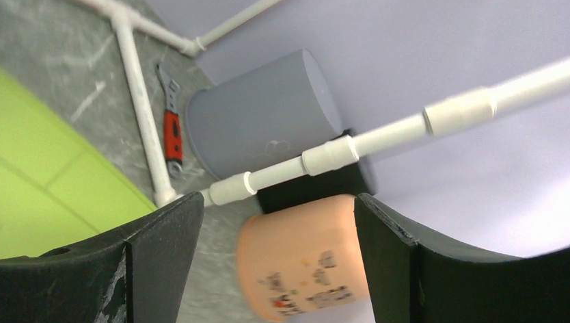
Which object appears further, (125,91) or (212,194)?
(125,91)

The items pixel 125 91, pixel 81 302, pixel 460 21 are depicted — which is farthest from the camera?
pixel 460 21

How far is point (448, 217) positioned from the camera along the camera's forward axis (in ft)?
2.362

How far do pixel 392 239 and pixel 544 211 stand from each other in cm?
74.8

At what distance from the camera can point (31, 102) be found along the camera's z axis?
291 mm

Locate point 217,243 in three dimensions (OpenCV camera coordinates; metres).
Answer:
(-0.130, 0.159, 0.575)

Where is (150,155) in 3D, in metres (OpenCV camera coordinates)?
(-0.217, -0.009, 0.480)

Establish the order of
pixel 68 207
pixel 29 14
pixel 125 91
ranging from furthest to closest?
1. pixel 125 91
2. pixel 29 14
3. pixel 68 207

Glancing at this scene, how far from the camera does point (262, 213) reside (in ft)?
2.497

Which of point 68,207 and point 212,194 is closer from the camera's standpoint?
point 68,207

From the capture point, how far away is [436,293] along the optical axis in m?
0.067

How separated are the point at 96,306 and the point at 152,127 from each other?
1.524ft

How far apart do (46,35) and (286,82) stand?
0.359m

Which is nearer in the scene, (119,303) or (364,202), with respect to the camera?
(119,303)

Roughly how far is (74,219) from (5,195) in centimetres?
5.6

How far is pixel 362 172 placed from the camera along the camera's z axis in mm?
687

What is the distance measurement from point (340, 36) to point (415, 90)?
0.257 metres

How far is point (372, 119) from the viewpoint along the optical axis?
0.841 metres

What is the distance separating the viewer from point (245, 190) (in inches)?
15.93

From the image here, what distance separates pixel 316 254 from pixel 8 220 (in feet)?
1.387

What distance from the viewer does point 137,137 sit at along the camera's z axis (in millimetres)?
492

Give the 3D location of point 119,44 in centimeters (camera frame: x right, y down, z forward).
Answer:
(-28.8, -20.2, 51.5)

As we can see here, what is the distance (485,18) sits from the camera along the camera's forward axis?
65.2 cm
